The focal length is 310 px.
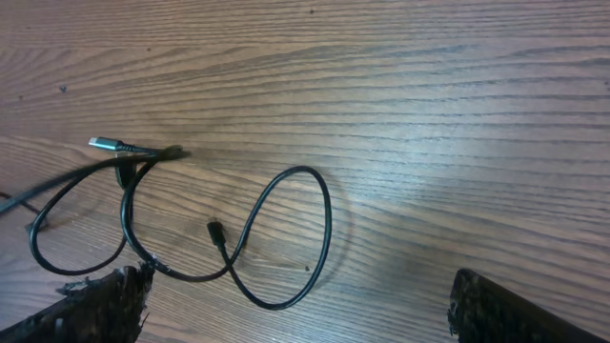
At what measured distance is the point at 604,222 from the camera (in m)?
0.193

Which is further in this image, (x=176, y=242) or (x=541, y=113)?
(x=176, y=242)

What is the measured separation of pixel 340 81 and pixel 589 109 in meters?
0.168

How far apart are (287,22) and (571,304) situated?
0.299 m

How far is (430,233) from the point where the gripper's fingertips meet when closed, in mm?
166

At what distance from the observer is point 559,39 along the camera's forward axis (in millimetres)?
204

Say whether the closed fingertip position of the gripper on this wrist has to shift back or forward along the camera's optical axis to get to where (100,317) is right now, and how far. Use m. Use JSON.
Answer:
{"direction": "back", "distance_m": 0.023}

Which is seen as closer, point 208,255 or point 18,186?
point 208,255

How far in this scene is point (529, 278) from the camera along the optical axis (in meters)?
0.206

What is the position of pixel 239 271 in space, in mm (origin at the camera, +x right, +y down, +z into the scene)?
(-58, 95, 289)

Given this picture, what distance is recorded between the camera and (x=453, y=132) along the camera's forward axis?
226mm

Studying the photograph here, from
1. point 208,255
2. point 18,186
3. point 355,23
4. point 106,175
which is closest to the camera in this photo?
point 355,23

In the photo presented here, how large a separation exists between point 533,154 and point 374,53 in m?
0.135

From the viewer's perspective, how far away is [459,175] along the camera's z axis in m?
0.223

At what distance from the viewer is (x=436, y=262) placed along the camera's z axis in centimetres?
22.8

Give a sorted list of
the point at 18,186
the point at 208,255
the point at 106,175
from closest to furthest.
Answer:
the point at 208,255 < the point at 106,175 < the point at 18,186

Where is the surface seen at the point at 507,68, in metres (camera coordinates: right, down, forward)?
(0.143, -0.071, 0.214)

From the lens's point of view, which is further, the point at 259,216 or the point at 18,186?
the point at 18,186

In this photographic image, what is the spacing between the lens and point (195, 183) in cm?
31.0

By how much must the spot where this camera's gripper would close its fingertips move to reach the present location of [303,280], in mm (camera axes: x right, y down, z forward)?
(1, 60, 170)

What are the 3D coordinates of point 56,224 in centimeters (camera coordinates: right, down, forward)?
(-31.2, 7.0, 38.9)

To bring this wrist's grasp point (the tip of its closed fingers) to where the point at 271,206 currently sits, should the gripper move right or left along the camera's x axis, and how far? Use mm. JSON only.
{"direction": "left", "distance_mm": 28}

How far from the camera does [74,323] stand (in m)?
0.064

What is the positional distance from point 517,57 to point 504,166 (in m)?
0.076

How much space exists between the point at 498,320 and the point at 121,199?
14.65 inches

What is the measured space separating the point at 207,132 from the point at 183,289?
6.30 inches

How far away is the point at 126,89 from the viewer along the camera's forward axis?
350mm
